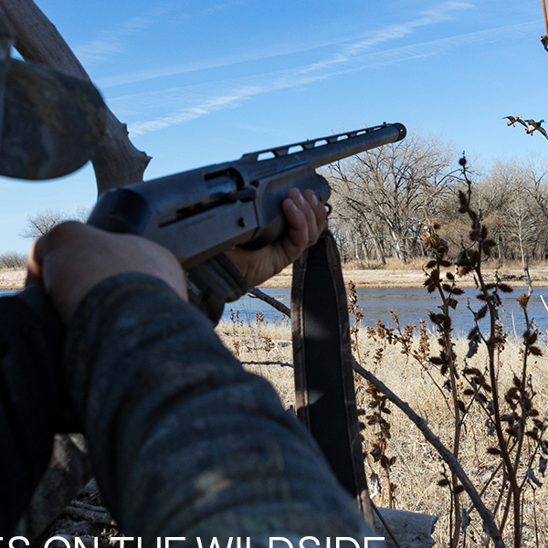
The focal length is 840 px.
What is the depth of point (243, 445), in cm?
33.3
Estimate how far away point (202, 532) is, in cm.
32.0
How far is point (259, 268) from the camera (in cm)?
75.1
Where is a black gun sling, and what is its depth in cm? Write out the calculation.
Location: (328, 365)
Endpoints: (311, 247), (369, 523)
Span in the image = √((369 - 311)² + (523 - 247)²) = 282 px
True span ≈ 26.0 cm
Distance from the camera = focal length × true span / span in the image = 840 × 26.0 / 282 = 77.4 cm
